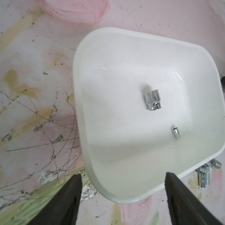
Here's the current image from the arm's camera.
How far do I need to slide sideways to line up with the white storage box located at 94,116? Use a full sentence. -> The off-center distance of the white storage box located at 94,116 from the gripper centerline is 4.1 cm to the left.
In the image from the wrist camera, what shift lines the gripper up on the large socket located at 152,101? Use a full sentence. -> In the wrist camera view, aligning the jaws with the large socket located at 152,101 takes a move of 4.9 cm to the right and 0.5 cm up.
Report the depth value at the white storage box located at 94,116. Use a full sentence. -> From the lens, the white storage box located at 94,116 is about 17.4 cm away.
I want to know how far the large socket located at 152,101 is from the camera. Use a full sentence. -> Along the camera's viewing axis, the large socket located at 152,101 is 21.1 cm out.
